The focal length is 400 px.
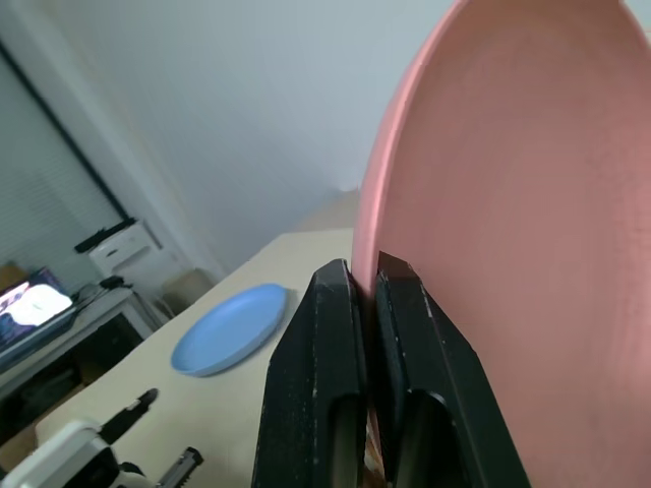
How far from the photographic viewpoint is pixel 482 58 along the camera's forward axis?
11.8cm

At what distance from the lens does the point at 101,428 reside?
0.751 ft

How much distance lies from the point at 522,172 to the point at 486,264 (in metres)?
0.039

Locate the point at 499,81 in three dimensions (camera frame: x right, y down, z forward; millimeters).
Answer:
(57, -51, 126)

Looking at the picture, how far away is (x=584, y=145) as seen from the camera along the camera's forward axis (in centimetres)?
15.8

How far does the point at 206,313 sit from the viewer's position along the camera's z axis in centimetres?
68.0

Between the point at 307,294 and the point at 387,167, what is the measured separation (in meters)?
0.030

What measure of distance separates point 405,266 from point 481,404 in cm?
2.9

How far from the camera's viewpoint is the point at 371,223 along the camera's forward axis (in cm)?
8.0

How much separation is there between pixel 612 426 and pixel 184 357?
0.566 metres

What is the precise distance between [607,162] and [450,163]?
93 millimetres

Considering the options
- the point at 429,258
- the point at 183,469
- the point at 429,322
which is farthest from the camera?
the point at 183,469

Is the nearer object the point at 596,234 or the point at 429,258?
the point at 429,258

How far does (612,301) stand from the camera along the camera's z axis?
0.166 meters

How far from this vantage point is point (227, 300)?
0.688m

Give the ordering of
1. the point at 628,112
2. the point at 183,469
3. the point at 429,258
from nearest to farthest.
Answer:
the point at 429,258 < the point at 628,112 < the point at 183,469

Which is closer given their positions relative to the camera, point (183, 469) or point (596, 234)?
point (596, 234)

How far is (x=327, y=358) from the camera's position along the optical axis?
0.208ft

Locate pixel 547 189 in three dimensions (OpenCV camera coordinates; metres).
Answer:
(0.085, -0.020, 0.149)

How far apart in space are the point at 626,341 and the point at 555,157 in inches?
3.21

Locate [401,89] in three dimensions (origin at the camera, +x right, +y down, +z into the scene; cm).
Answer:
(1.7, -3.2, 8.4)

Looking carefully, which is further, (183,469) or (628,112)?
(183,469)

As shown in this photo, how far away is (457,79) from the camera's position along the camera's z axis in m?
0.113
